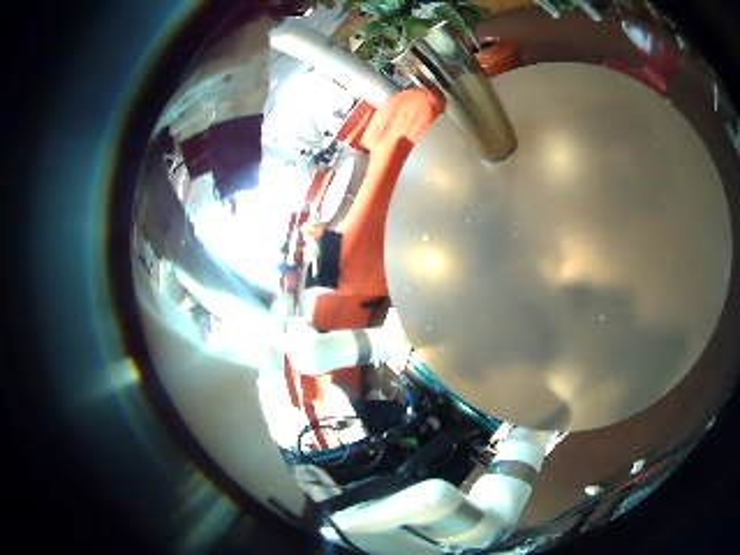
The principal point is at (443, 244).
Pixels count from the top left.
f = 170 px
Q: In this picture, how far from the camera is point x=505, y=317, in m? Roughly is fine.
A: 0.27 metres
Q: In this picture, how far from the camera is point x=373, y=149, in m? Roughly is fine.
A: 1.68 metres
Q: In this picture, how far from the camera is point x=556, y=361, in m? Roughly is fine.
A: 0.20 metres
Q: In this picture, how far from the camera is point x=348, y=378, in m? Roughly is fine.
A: 1.37 metres
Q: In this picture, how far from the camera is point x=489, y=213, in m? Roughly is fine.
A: 0.33 metres
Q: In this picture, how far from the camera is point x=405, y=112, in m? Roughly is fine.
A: 1.47 metres
